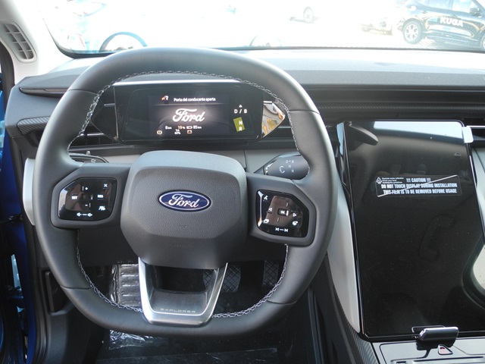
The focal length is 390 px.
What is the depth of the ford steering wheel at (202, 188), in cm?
48.9
